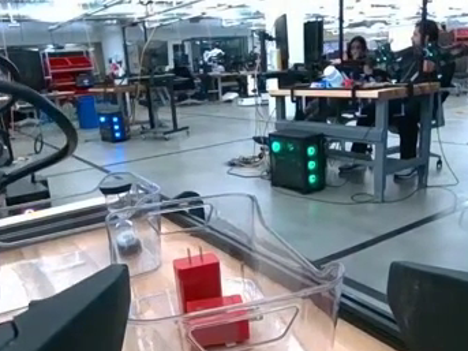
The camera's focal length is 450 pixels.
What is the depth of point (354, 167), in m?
3.926
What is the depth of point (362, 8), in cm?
436.3
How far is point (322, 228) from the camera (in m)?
2.926
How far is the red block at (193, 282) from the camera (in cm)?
48.0
